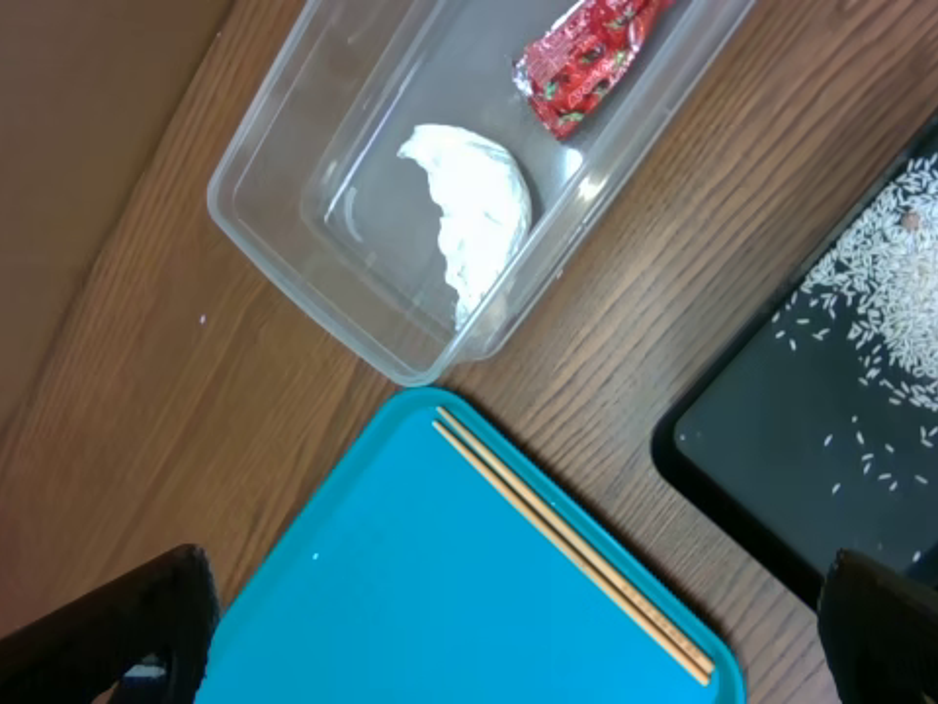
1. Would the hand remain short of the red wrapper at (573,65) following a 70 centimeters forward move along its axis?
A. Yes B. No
B
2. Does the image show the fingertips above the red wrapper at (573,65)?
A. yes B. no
B
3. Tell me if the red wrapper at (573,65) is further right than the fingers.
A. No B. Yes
B
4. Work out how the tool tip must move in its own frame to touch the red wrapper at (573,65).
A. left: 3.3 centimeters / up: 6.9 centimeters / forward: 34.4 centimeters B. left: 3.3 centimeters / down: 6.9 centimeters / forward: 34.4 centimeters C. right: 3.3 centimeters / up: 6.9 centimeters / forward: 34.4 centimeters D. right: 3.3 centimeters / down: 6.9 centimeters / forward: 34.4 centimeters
C
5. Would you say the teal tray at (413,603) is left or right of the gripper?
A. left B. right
A
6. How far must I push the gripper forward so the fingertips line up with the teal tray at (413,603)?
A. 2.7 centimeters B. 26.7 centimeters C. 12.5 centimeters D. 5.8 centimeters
B
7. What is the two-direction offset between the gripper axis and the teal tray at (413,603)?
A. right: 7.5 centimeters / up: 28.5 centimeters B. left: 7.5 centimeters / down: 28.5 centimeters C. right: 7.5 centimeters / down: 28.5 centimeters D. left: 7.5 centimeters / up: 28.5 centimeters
B
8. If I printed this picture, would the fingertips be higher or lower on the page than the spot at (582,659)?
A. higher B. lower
A
